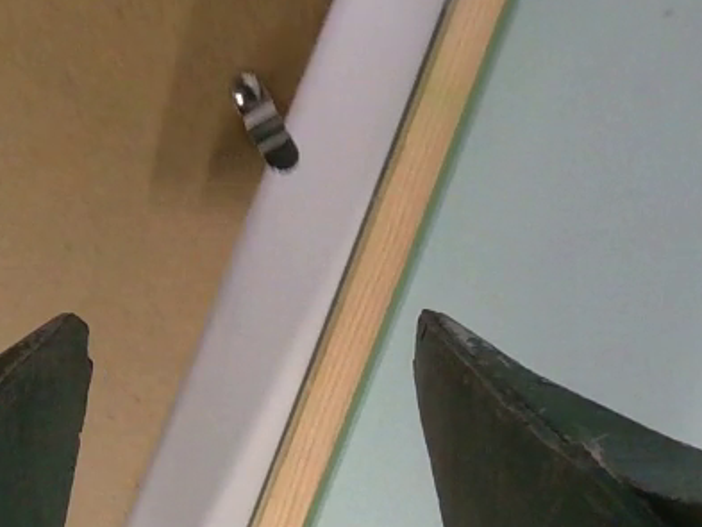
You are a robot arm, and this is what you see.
> Where along the depth axis is the point at x=31, y=367, counting from the camera?
10.8 centimetres.
> Where along the depth axis is the point at x=531, y=327, counting from the camera?
28.0 centimetres.
> Where along the depth axis is the point at x=468, y=486, counting from the camera?
11.7 centimetres.
> Where along the depth axis is the point at x=399, y=356, counting from the camera?
29.2 centimetres.
